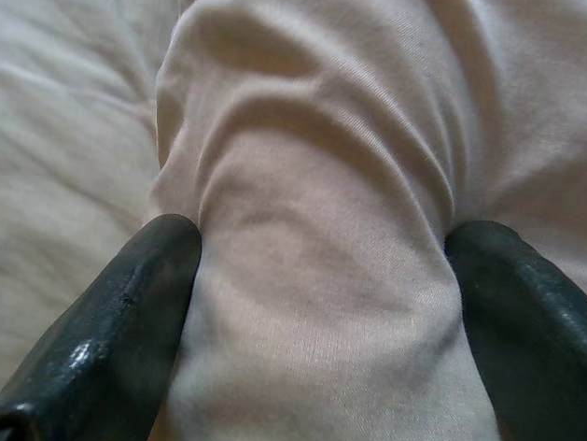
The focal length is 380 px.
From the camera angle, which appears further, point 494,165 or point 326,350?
point 494,165

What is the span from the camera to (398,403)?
6.6 cm

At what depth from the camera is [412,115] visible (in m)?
0.08

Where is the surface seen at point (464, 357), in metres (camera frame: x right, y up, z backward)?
(0.035, -0.028, -0.077)

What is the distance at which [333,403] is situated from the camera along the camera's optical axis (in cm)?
6.4

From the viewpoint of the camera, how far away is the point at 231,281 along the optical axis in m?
0.08

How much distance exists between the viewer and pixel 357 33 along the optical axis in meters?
0.08

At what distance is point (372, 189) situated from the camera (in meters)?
0.08

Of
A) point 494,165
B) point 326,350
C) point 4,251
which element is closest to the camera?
point 326,350

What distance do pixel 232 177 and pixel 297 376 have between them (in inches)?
1.77

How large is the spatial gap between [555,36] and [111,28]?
0.15m

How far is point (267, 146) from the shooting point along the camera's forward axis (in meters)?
0.08

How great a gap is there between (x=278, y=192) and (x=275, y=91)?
0.02 metres

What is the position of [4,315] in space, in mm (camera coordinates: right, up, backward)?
(-93, -30, -120)

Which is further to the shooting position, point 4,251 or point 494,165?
point 4,251

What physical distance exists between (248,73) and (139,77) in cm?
8.6

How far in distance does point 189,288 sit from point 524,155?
0.280ft

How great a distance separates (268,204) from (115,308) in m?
0.04

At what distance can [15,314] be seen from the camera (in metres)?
0.12

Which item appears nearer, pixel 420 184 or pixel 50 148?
pixel 420 184

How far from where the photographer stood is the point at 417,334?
7.0 centimetres

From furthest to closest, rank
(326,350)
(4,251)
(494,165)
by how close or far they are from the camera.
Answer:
(4,251) → (494,165) → (326,350)

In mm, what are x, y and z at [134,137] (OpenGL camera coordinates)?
(-61, 32, -144)
